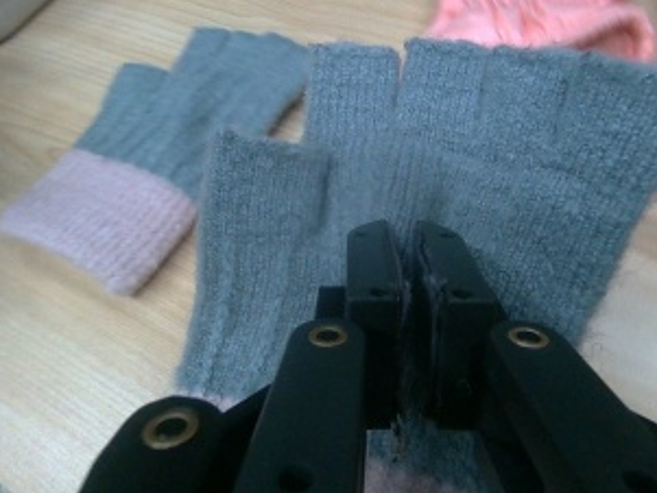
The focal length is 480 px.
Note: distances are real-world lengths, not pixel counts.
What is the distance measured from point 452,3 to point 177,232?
162 mm

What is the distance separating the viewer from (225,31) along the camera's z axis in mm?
271

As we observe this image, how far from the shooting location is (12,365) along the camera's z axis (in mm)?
208

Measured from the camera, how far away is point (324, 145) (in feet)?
0.373

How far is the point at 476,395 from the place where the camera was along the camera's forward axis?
7.3 centimetres

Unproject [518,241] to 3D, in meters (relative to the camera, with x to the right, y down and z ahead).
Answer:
(0.039, -0.001, 0.095)

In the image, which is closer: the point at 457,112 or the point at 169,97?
the point at 457,112

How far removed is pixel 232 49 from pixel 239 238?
184 mm

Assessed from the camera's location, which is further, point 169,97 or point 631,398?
point 169,97

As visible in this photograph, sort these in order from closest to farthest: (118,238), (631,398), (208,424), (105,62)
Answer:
(208,424) < (631,398) < (118,238) < (105,62)

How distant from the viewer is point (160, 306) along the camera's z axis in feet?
0.685

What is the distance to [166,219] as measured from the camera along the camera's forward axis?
21.0cm

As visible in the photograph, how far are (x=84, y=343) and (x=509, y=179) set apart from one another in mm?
188

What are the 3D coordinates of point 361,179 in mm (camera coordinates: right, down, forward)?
(8, -16, 111)

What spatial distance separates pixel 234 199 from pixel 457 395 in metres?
0.066

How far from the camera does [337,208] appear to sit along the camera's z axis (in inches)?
4.54

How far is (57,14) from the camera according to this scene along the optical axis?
320mm

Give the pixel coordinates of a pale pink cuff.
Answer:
(424, 485)
